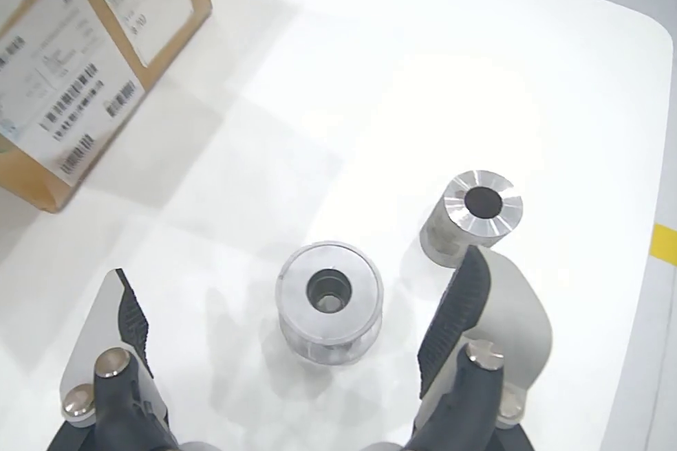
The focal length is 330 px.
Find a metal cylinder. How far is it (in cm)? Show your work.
Position in the image: (479, 209)
Endpoints: (423, 248), (511, 183)
Size in pixels = √((511 − 423)² + (248 − 183)²) = 109 px
Real size ≈ 6.0 cm
Distance from the camera = focal length × real size ÷ size in pixels = 330 × 6.0 ÷ 109 = 18.2 cm
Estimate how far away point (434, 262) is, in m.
0.207
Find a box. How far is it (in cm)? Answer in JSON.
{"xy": [32, 2], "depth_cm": 15.9}
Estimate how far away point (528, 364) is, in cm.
7.7
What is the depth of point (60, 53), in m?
0.182
